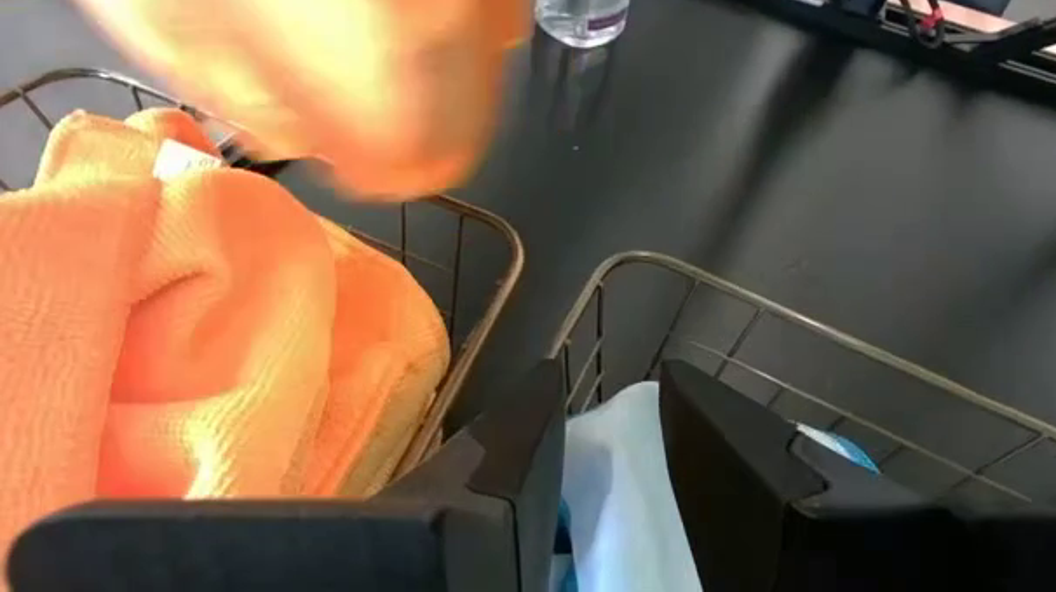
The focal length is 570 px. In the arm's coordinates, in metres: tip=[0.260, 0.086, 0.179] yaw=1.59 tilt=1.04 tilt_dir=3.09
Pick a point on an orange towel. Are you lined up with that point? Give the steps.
Orange towel: at (145, 260)
Going straight down, the gripper lands at: (534, 587)
Error right in the picture ≈ -0.108 m
Error up in the picture ≈ 0.035 m
Picture right, in the arm's axes = (cos(yaw), sin(yaw)) = (cos(1.59), sin(1.59)) = (-0.019, 1.000)
Picture up, in the arm's axes = (-sin(yaw), cos(yaw)) = (-1.000, -0.019)
Move = error right * picture right + error up * picture up = -0.108 * (-0.019, 1.000) + 0.035 * (-1.000, -0.019) = (-0.033, -0.109) m
Target = tip + move = (0.260, 0.086) + (-0.033, -0.109) = (0.227, -0.023) m
Length of the move = sqrt((-0.033)^2 + (-0.109)^2) = 0.114 m
Lined up (within 0.02 m)? 0.114 >= 0.02, so no
